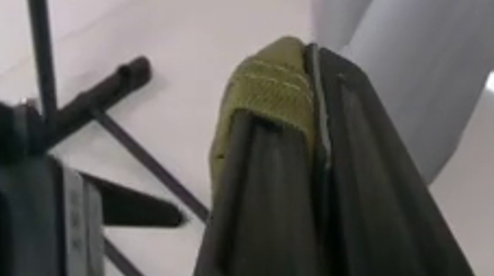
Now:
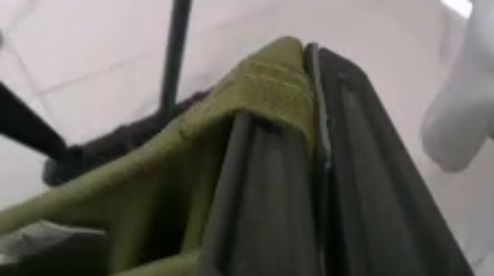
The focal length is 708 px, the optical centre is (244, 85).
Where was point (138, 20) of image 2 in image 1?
[10, 30]
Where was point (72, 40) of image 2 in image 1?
out of view
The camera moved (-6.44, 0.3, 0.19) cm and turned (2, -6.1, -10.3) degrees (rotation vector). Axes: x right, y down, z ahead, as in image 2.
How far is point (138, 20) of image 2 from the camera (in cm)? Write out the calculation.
In image 1: (10, 30)
Lens distortion: small
With the camera's turn undone = (10, 30) rotated by (-2, 6.1, 10.3) degrees = (102, 23)
Disparity in x = 102 - 138 = -36 px
Pixels from centre = 102 - 244 = -142 px
Depth = (focal length × move right - pixels from centre × move ahead) / disparity = (708 × (-6.44) - (-142) × 0.19) / (-36) = (-4559.52 - (-26.98)) / (-36) = -4532.54 / (-36) = 125.9 cm
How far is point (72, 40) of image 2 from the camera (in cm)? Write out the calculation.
In image 1: out of view, so can't triangulate
Depth by eye ≈ 121.1 cm
